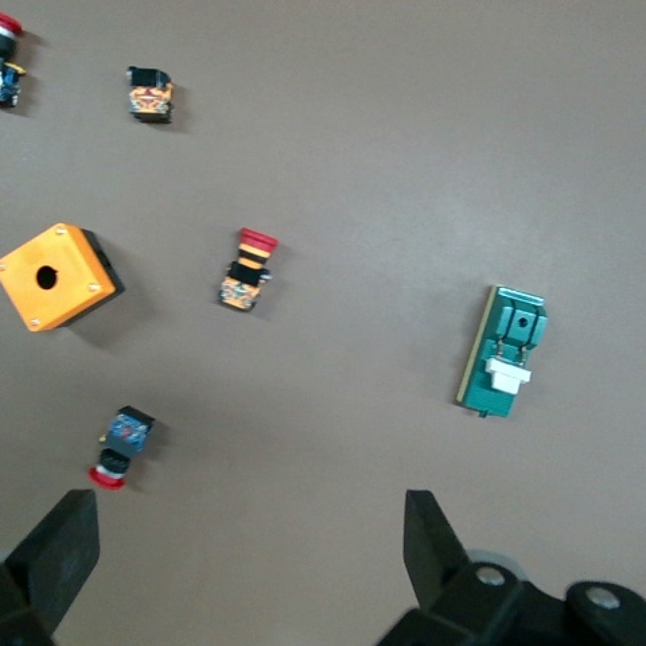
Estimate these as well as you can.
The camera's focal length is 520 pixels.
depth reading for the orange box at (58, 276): 466 millimeters
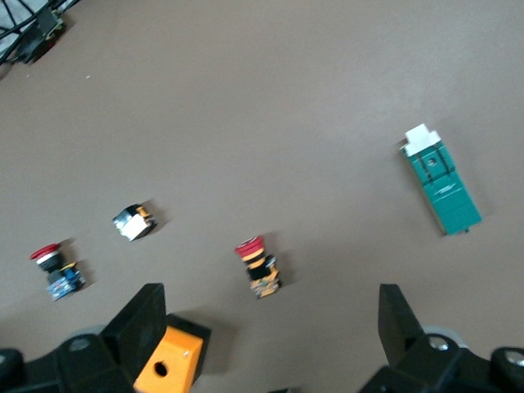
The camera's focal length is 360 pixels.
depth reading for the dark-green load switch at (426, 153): 415 millimeters
